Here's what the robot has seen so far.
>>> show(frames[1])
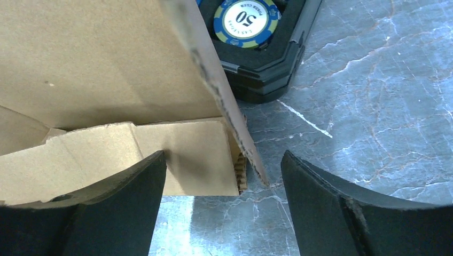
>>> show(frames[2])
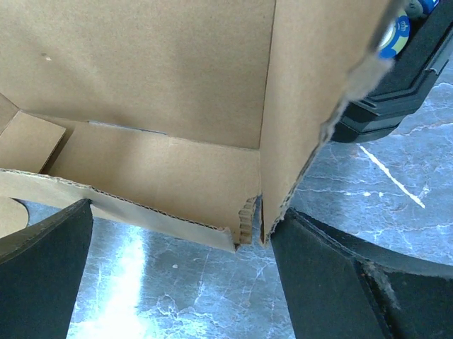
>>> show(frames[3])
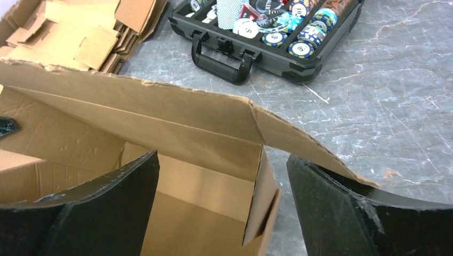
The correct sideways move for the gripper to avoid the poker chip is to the left.
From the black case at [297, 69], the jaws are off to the left as seen in the photo.
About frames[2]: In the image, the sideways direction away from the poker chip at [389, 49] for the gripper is left.
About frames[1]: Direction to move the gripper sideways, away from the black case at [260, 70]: left.
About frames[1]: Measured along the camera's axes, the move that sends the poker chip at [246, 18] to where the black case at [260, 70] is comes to 6 mm right, 36 mm down and 15 mm back.
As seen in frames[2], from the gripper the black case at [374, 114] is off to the right.
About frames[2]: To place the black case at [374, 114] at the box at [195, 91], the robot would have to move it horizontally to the left in the image.
